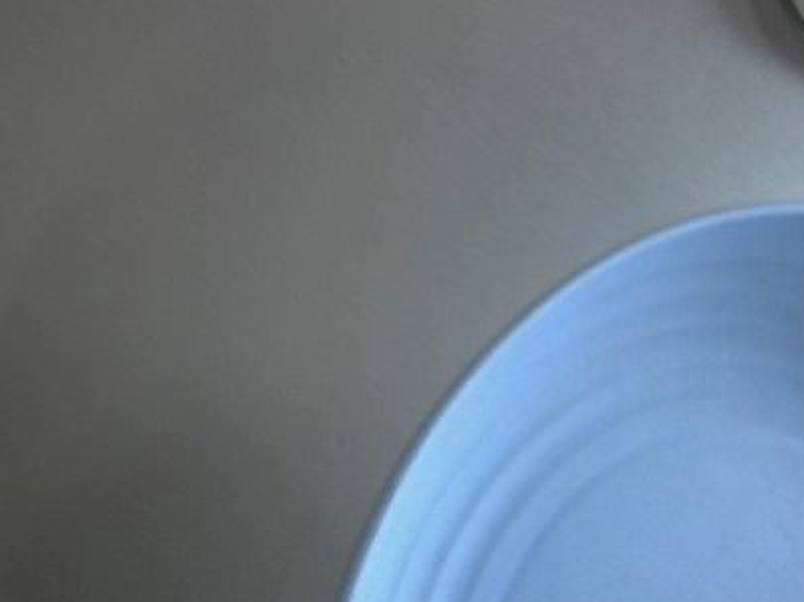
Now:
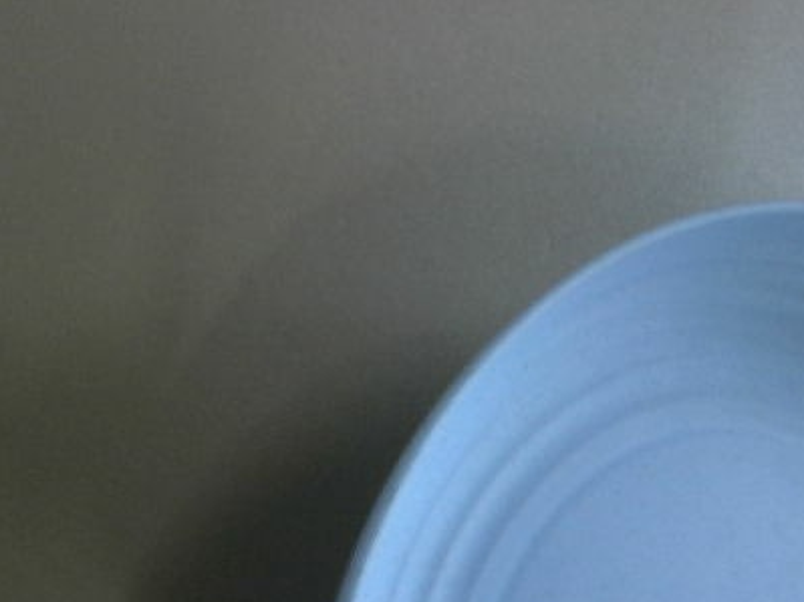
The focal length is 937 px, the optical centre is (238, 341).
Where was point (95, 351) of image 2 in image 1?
out of view
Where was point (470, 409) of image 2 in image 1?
moved
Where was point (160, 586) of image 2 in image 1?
out of view
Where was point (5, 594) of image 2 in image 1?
out of view
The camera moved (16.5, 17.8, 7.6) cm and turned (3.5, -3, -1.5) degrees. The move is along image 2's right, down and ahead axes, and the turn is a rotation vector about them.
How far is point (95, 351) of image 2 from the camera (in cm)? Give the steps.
In image 1: out of view, so can't triangulate
Depth by eye ≈ 19.1 cm
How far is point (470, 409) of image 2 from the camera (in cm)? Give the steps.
In image 1: it moved, so can't triangulate
Depth by eye ≈ 17.3 cm
